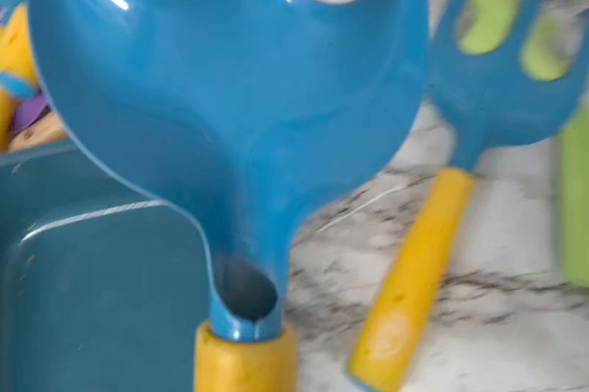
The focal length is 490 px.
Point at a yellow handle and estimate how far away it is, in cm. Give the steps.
Position in the image: (401, 309)
Opposite edges: (369, 387), (457, 169)
Size in pixels = √((457 − 369)² + (387 − 169)²) = 235 px
True size ≈ 10.2 cm
Depth = focal length × true size / size in pixels = 490 × 10.2 / 235 = 21.3 cm
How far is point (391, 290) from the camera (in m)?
0.222
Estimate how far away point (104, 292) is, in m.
0.276
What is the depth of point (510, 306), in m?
0.232
